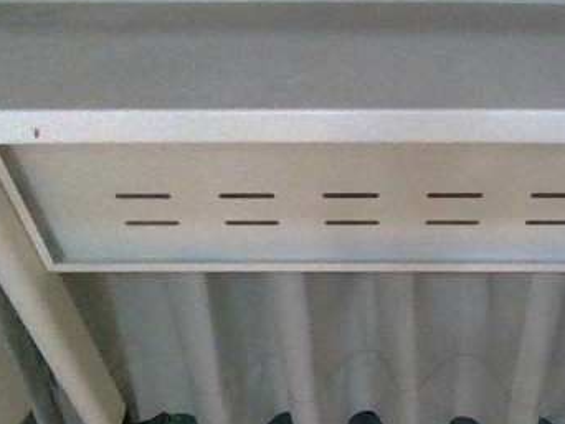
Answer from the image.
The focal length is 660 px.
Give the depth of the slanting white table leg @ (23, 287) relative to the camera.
61.2 cm
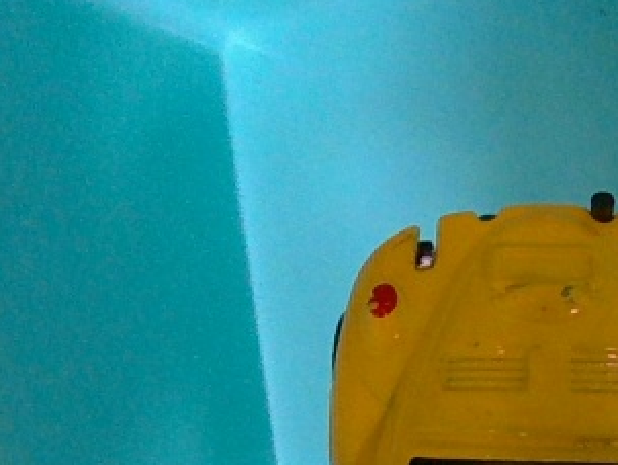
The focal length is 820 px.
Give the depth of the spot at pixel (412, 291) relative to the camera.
8.1 cm
